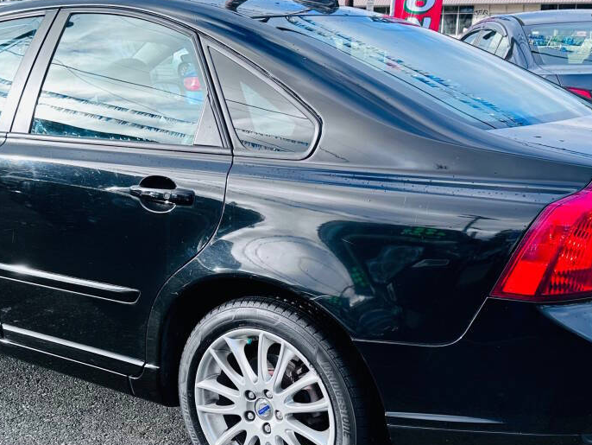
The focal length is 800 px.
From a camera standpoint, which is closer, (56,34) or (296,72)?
(296,72)

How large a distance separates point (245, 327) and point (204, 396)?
1.13ft

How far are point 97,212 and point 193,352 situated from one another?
1.87ft

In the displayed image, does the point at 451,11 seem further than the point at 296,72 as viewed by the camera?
Yes

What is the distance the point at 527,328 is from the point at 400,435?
1.56 ft

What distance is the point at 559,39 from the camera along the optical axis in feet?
21.3

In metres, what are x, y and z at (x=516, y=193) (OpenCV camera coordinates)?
(0.56, -0.07, 2.06)

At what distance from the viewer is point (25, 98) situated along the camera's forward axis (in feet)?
9.66

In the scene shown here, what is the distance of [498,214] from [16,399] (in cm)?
221

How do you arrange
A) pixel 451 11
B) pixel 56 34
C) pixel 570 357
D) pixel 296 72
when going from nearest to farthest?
1. pixel 570 357
2. pixel 296 72
3. pixel 56 34
4. pixel 451 11

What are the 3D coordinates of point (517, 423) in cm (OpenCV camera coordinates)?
(59, 53, 211)

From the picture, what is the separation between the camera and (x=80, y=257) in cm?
268

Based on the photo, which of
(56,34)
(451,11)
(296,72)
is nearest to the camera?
(296,72)

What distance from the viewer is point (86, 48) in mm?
2859

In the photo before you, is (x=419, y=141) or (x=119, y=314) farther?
(x=119, y=314)

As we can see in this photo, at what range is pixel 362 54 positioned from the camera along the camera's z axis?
8.77 feet

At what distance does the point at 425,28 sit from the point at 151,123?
141 centimetres

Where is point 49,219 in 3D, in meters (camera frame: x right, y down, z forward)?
(-0.86, -0.01, 2.74)

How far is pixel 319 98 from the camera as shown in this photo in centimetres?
236

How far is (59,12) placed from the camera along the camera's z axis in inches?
117

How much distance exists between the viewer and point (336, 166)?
7.47ft

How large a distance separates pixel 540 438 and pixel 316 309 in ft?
2.27

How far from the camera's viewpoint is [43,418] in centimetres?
309
